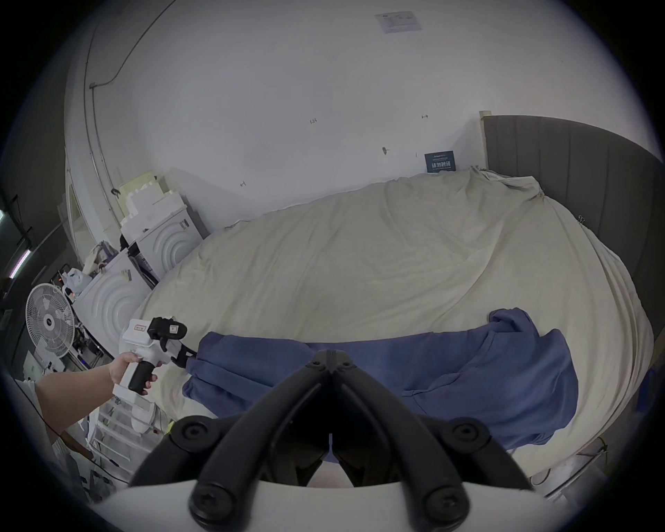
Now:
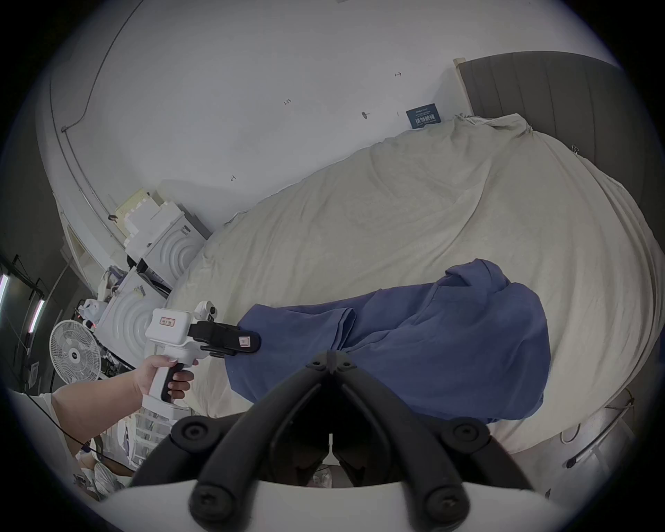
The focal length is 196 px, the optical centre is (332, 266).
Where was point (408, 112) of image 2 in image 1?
[426, 156]
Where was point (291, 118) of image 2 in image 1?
[313, 138]
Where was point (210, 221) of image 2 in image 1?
[211, 221]
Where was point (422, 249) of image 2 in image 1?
[430, 302]
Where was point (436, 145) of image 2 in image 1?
[451, 196]
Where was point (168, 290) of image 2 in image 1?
[155, 281]
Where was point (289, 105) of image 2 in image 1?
[314, 124]
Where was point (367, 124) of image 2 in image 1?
[384, 160]
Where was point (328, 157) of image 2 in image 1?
[341, 184]
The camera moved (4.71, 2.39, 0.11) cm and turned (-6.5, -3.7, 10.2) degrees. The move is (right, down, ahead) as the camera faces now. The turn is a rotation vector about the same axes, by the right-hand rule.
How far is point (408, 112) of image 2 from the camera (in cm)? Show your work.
In image 1: (426, 156)
Lens distortion: too large to triangulate
Depth ≈ 80.1 cm
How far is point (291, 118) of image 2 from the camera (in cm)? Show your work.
In image 1: (313, 138)
Lens distortion: too large to triangulate
Depth ≈ 90.6 cm
